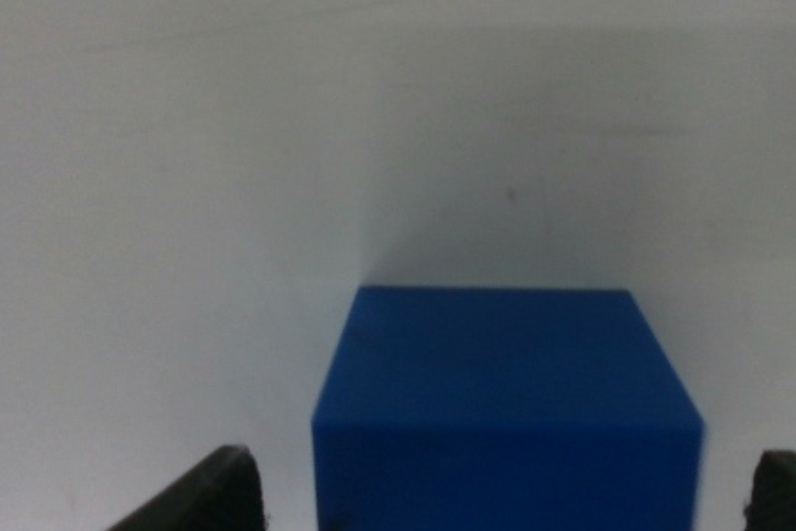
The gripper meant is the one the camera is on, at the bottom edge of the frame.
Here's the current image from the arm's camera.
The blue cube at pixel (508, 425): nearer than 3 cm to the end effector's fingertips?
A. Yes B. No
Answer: A
